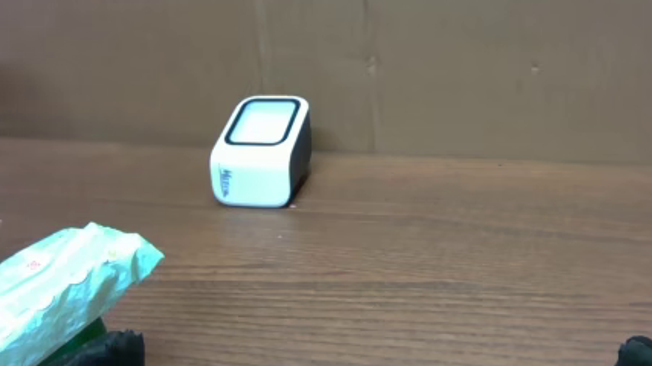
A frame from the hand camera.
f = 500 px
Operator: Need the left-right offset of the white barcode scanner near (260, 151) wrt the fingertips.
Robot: About 0.127 m left, I think.
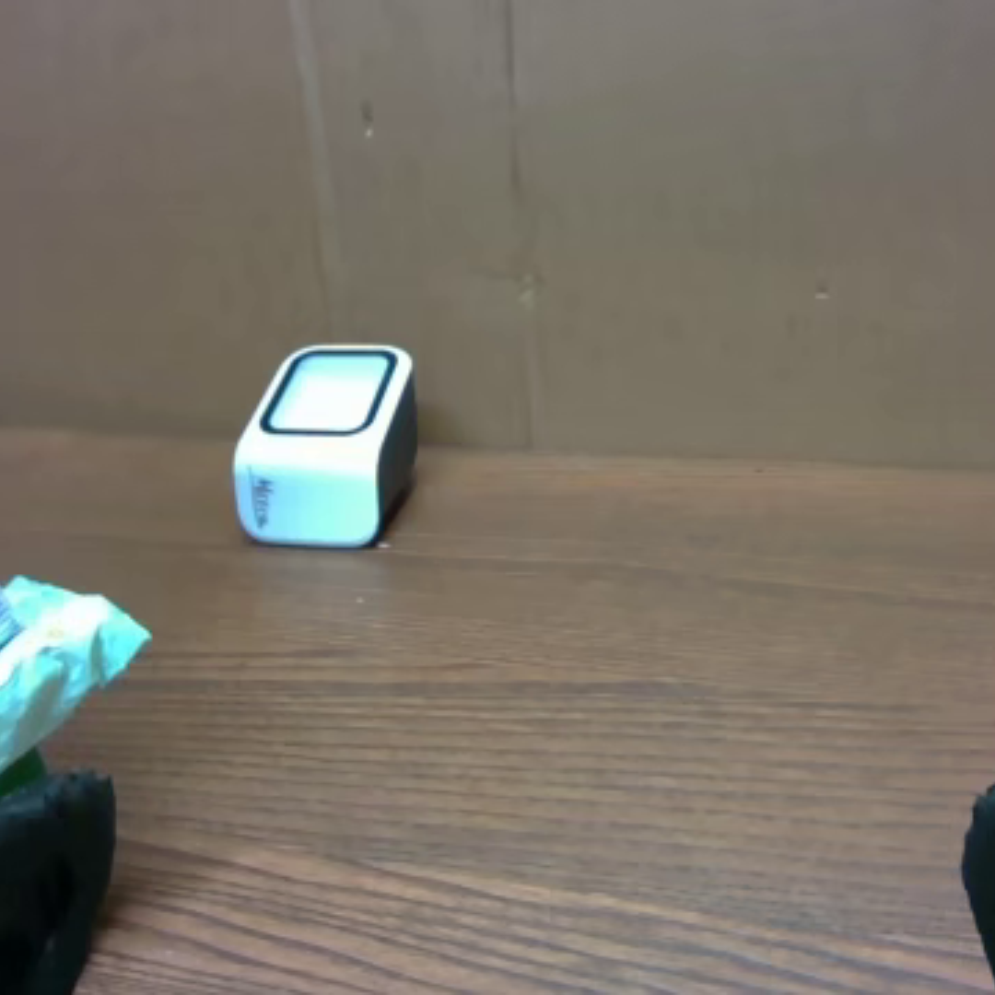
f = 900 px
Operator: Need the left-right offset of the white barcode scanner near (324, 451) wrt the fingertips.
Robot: About 0.127 m left, I think.
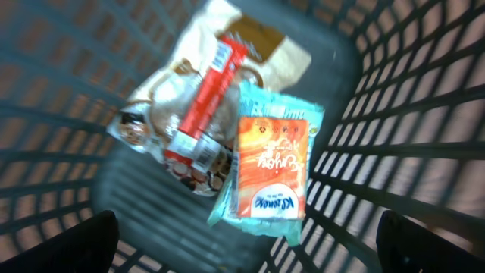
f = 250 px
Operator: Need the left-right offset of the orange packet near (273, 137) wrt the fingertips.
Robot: About 0.024 m right, I think.
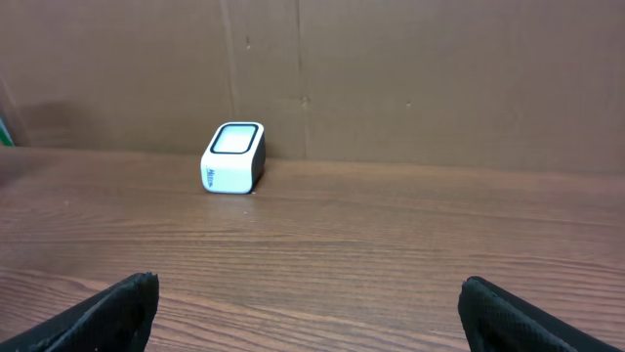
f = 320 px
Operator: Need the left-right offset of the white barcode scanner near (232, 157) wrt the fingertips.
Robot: About 0.127 m left, I think.
